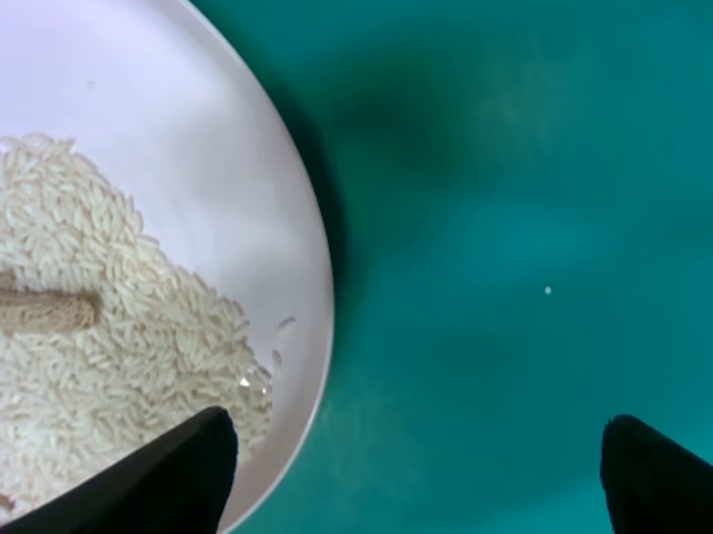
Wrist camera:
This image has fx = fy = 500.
Question: How far does the hand have to reach forward to get level with the round white plate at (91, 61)? (in inches) A rough figure will do.
Answer: The round white plate: 3 in.

Question: How far laterally do the gripper fingers have to travel to be aligned with the round white plate? (in inches) A rough figure will do.
Answer: My estimate is 3 in to the left.

